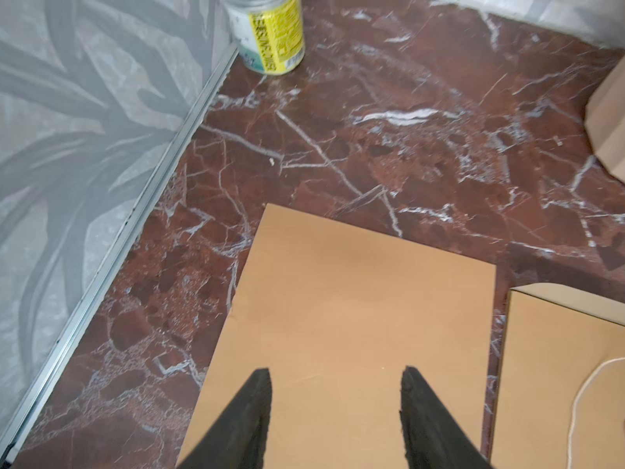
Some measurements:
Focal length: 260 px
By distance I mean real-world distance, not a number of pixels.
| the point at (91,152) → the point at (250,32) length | 198mm |
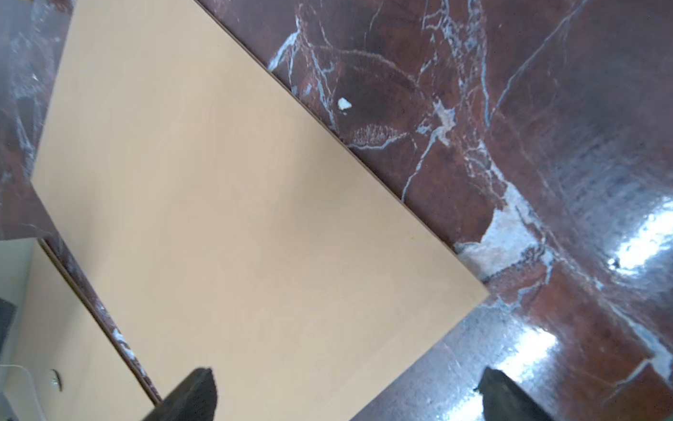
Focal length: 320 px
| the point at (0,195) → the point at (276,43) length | 369mm |
